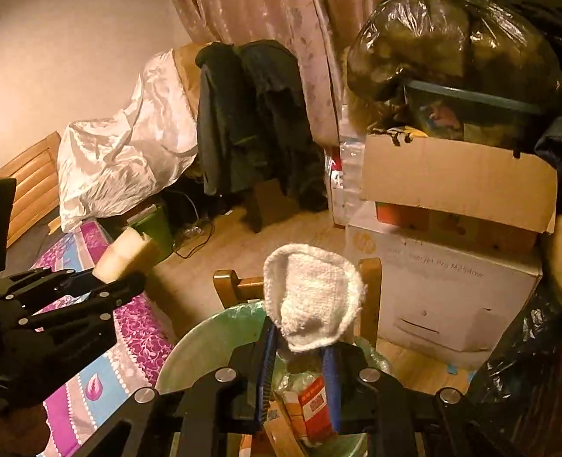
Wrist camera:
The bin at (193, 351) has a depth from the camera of 31.2 centimetres.
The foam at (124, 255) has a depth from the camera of 18.2 centimetres.
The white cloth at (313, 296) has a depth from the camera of 10.0 centimetres.
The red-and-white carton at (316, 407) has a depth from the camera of 28.8 centimetres.
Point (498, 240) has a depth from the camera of 43.2 centimetres.
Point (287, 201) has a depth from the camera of 158.0 centimetres.
